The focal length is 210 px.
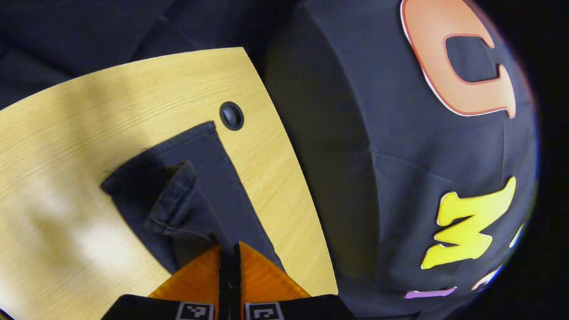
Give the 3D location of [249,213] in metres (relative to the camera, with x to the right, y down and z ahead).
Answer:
(-0.058, 0.106, 0.352)

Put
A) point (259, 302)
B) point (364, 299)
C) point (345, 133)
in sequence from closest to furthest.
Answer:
point (259, 302) < point (345, 133) < point (364, 299)

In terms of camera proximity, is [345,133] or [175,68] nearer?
[175,68]

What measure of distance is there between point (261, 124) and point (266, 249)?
0.939 ft

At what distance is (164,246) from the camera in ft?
0.681

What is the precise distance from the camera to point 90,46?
1.013 feet

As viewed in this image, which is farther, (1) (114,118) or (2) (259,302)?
(1) (114,118)

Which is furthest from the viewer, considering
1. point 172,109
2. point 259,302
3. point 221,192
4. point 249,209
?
point 249,209

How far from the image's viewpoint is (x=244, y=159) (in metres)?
0.367

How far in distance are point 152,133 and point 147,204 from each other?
0.103 m

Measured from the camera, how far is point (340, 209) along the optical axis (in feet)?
1.790

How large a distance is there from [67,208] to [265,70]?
0.460m

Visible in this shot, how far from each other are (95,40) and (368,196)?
874mm

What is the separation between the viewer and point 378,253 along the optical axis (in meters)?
0.559

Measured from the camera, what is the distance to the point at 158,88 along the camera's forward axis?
236 mm

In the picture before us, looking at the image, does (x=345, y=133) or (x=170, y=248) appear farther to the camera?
(x=345, y=133)

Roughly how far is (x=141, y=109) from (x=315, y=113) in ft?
1.087

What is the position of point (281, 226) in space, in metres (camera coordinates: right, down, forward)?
(-0.002, 0.163, 0.436)

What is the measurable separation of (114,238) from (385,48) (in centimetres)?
51.7

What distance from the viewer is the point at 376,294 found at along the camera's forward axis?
0.695 m

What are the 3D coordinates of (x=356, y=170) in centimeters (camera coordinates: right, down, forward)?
(16.5, 2.7, 45.8)

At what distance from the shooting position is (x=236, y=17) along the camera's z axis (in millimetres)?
370

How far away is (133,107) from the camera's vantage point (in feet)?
0.668
